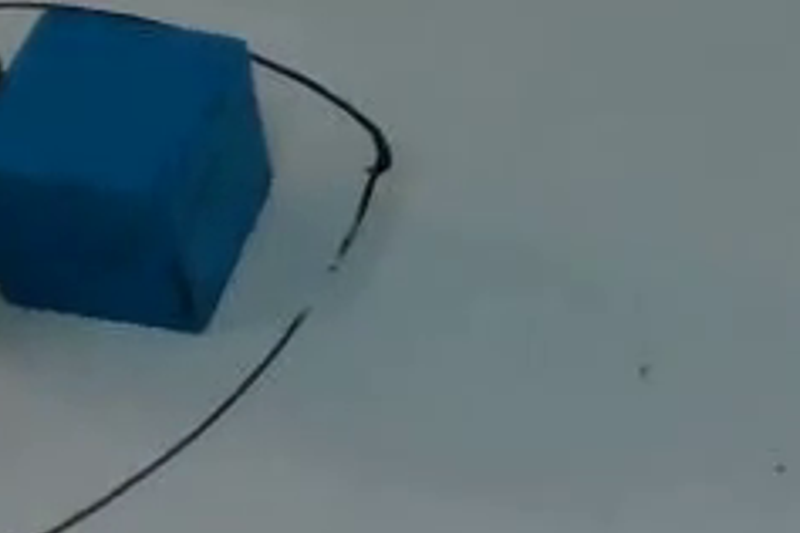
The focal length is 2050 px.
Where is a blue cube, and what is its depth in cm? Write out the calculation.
Location: (109, 163)
Edge pixels: (88, 316), (137, 23)
Size in the image = √((137 − 88)² + (316 − 23)²) = 297 px
True size ≈ 6.8 cm
Depth = focal length × true size / size in the image = 2050 × 6.8 / 297 = 46.9 cm
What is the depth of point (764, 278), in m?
0.492
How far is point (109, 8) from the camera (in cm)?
55.3
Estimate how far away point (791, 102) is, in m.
0.530
